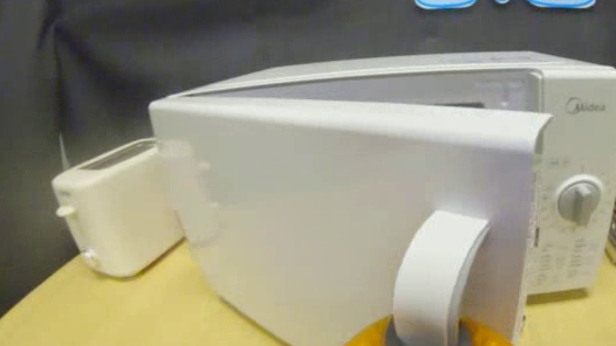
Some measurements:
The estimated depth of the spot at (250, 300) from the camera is 329 millimeters.
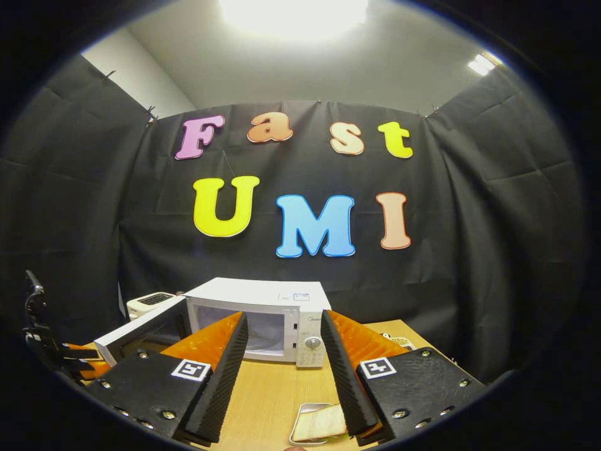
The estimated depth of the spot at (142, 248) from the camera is 798 millimeters.
